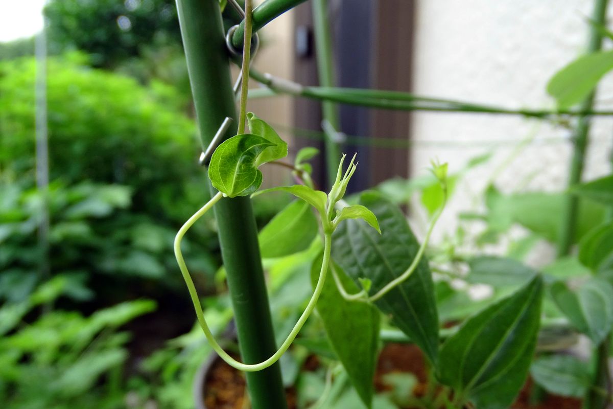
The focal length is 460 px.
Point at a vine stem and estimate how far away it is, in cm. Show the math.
Position in the image: (199, 306)
Edge pixels: (175, 240), (295, 337)
Apparent size = √((295 − 175)² + (337 − 240)²) = 154 px
Real size ≈ 4.4 cm
Depth = focal length × real size / apparent size = 460 × 4.4 / 154 = 13.1 cm
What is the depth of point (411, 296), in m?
0.194
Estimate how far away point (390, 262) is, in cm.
19.4
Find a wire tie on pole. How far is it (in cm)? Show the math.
Position in the image: (214, 141)
Edge pixels: (200, 165), (230, 117)
Apparent size = √((230 − 200)² + (165 − 117)²) = 57 px
Real size ≈ 1.7 cm
Depth = focal length × real size / apparent size = 460 × 1.7 / 57 = 13.7 cm
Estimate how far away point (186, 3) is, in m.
0.140
